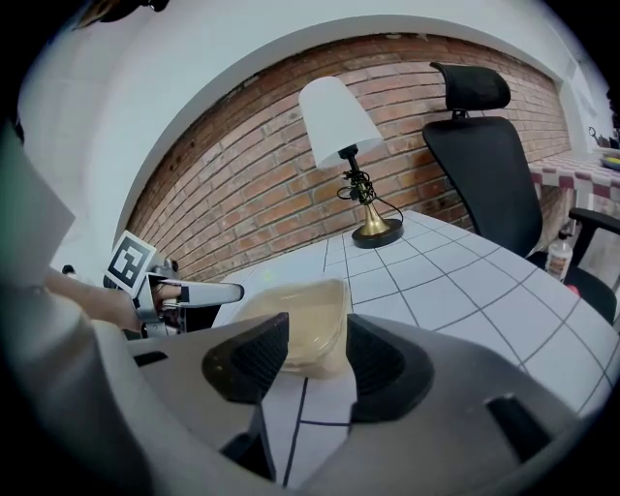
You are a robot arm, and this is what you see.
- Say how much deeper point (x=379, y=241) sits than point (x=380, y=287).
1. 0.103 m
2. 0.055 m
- 1. 0.103 m
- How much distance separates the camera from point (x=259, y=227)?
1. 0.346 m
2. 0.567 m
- 2. 0.567 m
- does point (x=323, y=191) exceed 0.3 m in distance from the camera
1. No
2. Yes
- 2. Yes
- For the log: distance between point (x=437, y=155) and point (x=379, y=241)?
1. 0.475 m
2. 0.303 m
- 2. 0.303 m
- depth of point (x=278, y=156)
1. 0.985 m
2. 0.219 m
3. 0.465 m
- 3. 0.465 m
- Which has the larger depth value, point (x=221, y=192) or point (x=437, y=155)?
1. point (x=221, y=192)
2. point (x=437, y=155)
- 1. point (x=221, y=192)
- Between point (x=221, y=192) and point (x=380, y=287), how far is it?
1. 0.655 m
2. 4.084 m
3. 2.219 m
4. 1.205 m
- 1. 0.655 m
